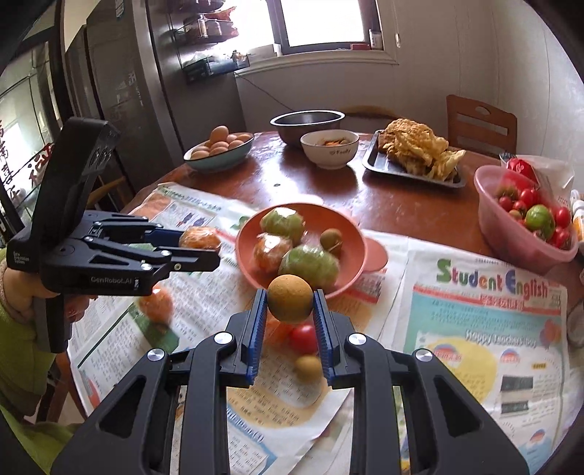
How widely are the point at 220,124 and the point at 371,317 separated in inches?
45.93

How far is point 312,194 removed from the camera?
359 mm

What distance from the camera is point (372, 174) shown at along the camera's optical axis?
0.39 m

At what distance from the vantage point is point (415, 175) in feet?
1.15

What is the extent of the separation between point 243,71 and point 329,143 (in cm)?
105.0

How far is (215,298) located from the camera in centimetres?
23.0

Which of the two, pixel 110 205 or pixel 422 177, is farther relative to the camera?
pixel 110 205

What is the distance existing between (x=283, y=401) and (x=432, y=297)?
0.17 metres

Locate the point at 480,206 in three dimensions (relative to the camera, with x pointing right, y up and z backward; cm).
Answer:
(27.9, 5.0, -23.4)

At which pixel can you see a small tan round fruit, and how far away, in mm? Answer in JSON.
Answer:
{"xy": [289, 298], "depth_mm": 112}

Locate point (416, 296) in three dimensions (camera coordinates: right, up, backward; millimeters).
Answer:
(127, -55, -195)

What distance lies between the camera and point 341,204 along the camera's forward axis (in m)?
0.33

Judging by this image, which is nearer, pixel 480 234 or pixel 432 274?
pixel 432 274

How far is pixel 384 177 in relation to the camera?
37.3 centimetres

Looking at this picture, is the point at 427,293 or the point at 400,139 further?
the point at 400,139

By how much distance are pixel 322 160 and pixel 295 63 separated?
97.7 centimetres

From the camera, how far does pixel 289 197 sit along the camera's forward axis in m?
0.36

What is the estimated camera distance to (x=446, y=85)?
2.403 feet
